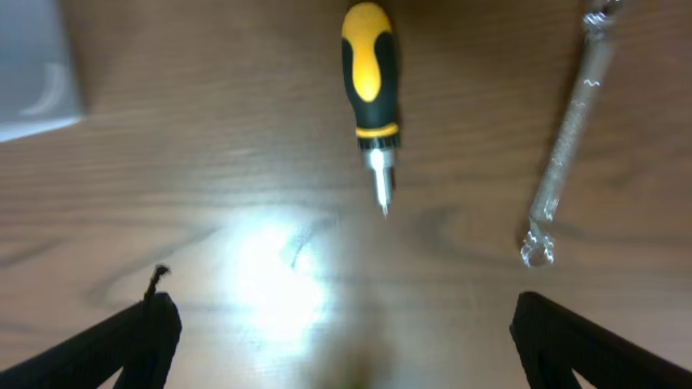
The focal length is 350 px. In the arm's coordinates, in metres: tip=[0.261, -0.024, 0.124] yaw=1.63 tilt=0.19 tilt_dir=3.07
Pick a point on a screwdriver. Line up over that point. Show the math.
Screwdriver: at (369, 52)
Going straight down, the gripper lands at: (338, 196)
Gap right in the image ≈ 0.015 m
Gap up in the image ≈ 0.082 m
Image right, in the arm's axes = (cos(yaw), sin(yaw)) = (cos(1.63), sin(1.63)) = (-0.059, 0.998)
Image up, in the arm's axes = (-sin(yaw), cos(yaw)) = (-0.998, -0.059)
Move = gap right × image right + gap up × image up = 0.015 × (-0.059, 0.998) + 0.082 × (-0.998, -0.059) = (-0.083, 0.010) m
Target = tip + move = (0.261, -0.024) + (-0.083, 0.010) = (0.178, -0.014) m
Distance to move = √((-0.083)² + 0.010²) = 0.084 m
Lined up before moving (within 0.02 m)? 0.084 ≥ 0.02, so no
